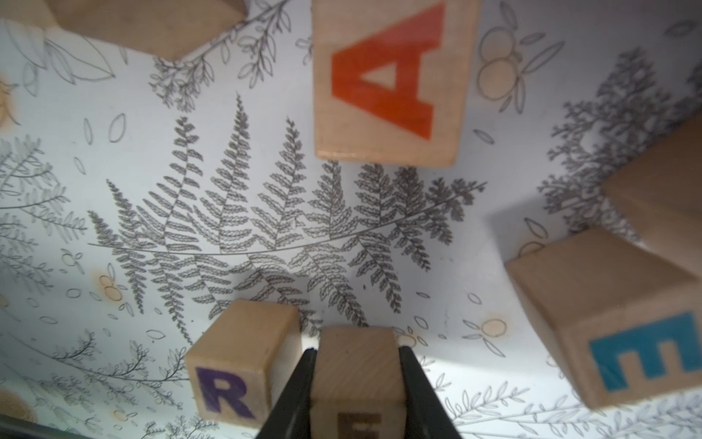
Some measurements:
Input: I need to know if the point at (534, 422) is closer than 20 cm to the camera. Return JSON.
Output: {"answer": true}
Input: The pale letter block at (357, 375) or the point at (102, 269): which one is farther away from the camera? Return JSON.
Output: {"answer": "point at (102, 269)"}
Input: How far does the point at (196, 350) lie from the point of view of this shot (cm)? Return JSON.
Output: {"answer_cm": 8.3}
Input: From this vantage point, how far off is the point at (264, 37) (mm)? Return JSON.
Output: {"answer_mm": 74}
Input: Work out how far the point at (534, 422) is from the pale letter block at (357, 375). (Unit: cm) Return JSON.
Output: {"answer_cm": 8.9}
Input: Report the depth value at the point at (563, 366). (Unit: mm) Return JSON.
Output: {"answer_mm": 66}
